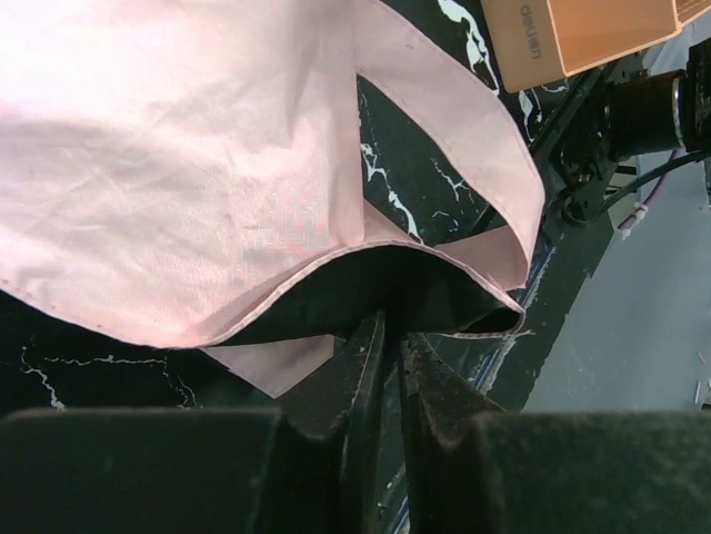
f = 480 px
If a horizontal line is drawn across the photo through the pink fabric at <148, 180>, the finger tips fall below it.
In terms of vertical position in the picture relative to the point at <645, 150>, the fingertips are further down.
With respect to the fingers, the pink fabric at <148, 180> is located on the left.
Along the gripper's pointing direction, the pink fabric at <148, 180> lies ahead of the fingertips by 45 mm.
